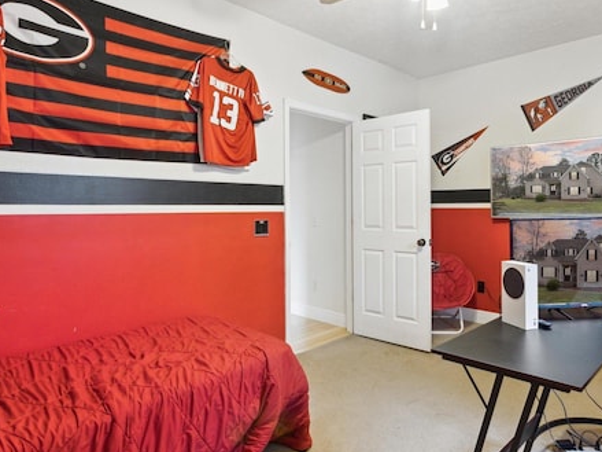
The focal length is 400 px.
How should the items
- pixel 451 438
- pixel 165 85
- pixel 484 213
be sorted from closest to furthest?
pixel 451 438 < pixel 165 85 < pixel 484 213

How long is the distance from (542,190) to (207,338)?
3.15 metres

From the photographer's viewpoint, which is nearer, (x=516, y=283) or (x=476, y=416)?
(x=516, y=283)

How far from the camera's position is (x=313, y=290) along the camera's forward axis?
452 centimetres

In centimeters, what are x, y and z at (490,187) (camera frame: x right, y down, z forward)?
(195, -40, 387)

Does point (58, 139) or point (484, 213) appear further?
point (484, 213)

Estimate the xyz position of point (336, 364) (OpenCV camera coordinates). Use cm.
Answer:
(31, 111, 326)

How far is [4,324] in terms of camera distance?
7.29ft

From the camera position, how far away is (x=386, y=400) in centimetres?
265

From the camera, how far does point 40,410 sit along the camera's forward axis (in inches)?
63.7

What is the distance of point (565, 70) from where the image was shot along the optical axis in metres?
3.35

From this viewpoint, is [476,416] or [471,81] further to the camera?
[471,81]

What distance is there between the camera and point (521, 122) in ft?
12.0

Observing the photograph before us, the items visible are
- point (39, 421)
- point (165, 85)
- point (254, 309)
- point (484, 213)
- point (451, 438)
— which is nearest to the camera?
point (39, 421)

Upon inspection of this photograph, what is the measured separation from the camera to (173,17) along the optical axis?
106 inches

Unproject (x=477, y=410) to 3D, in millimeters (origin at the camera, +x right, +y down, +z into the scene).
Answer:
(1108, 1136, 2433)

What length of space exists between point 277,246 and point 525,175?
245 centimetres

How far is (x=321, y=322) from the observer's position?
14.3 feet

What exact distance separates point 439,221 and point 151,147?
121 inches

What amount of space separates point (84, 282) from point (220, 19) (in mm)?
1970

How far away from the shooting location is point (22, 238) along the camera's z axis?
2.24m

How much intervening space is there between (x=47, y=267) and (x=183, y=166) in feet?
3.10

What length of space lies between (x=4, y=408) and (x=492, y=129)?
4.13 m
